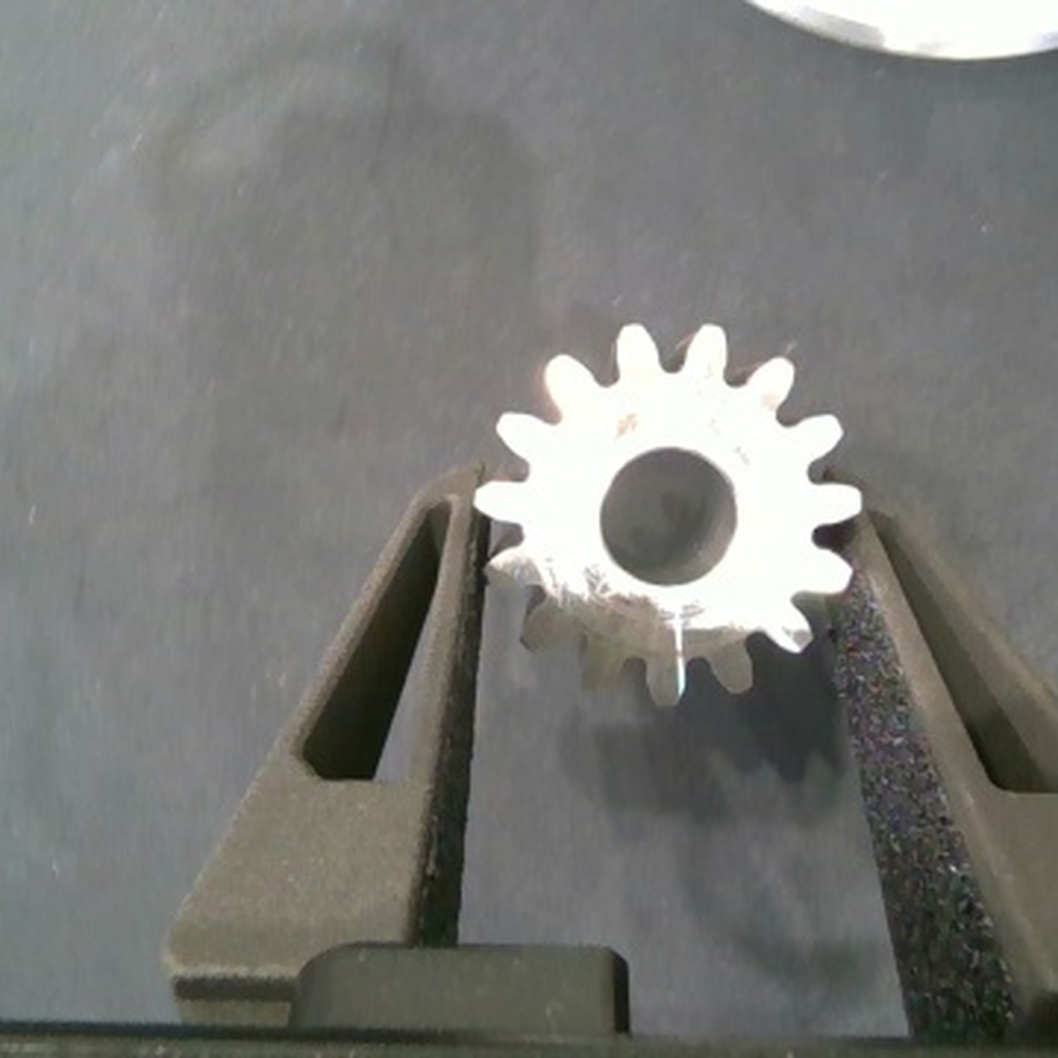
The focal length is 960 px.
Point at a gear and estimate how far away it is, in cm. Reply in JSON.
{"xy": [659, 439], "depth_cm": 10.2}
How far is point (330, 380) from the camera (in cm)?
16.8
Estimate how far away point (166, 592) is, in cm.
17.0
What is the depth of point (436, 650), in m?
0.09
